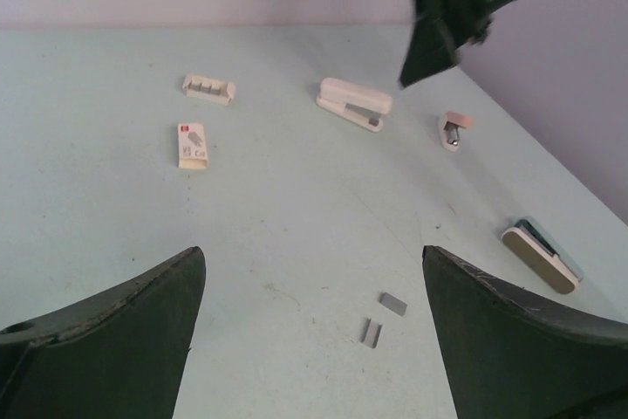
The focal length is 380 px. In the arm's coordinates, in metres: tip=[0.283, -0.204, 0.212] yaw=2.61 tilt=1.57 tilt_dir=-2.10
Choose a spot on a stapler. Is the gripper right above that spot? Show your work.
Stapler: at (360, 104)
Going straight down, the gripper lands at: (240, 388)
Gap right in the image: about 0.114 m
Gap up in the image: about 0.371 m
Image right, in the arm's axes = (cos(yaw), sin(yaw)) = (cos(2.61), sin(2.61)) = (-0.862, 0.507)
Image up, in the arm's axes = (-sin(yaw), cos(yaw)) = (-0.507, -0.862)
Move = gap right * image right + gap up * image up = 0.114 * (-0.862, 0.507) + 0.371 * (-0.507, -0.862) = (-0.286, -0.262) m
New position = tip + move = (0.283, -0.204) + (-0.286, -0.262) = (-0.003, -0.466) m
Length of the move = sqrt((-0.286)^2 + (-0.262)^2) = 0.388 m
Lined up (within 0.02 m)? 0.388 >= 0.02, so no
